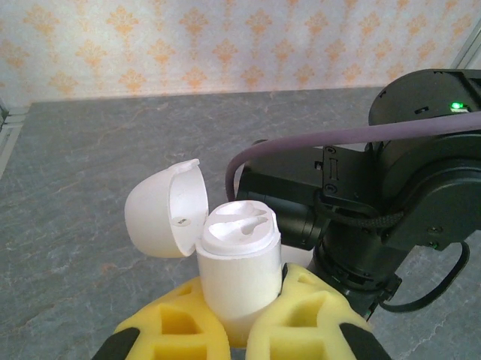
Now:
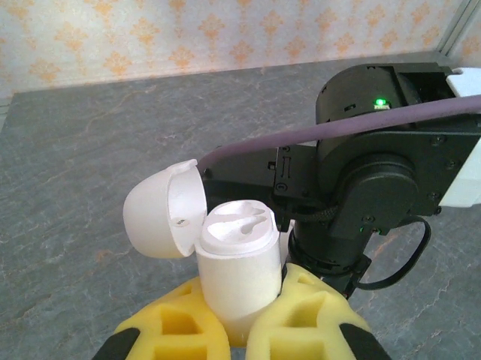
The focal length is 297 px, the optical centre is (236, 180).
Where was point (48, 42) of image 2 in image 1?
[69, 57]
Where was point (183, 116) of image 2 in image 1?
[193, 135]
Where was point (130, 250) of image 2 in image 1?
[133, 265]
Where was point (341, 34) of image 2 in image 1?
[349, 65]
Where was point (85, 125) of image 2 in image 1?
[97, 138]
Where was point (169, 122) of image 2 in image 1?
[179, 140]
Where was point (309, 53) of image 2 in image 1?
[317, 80]
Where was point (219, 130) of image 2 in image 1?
[226, 151]
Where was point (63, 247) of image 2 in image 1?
[69, 258]
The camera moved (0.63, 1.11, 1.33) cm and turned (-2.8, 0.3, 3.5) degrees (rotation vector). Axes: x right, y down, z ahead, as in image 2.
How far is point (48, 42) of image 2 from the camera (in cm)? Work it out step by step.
Same point in image 1: (69, 57)
Lens distortion: small
Without the rotation = (69, 57) rotated by (2.8, -0.3, -3.5) degrees = (56, 50)
Disparity in x = 56 - 48 = 8 px, too small to triangulate
Estimated depth ≈ 57.5 cm
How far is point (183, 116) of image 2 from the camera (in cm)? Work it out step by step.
Same point in image 1: (193, 135)
Lens distortion: small
Without the rotation = (193, 135) rotated by (2.8, -0.3, -3.5) degrees = (188, 123)
Disparity in y = 123 - 116 = 7 px, too small to triangulate
Estimated depth ≈ 58.6 cm
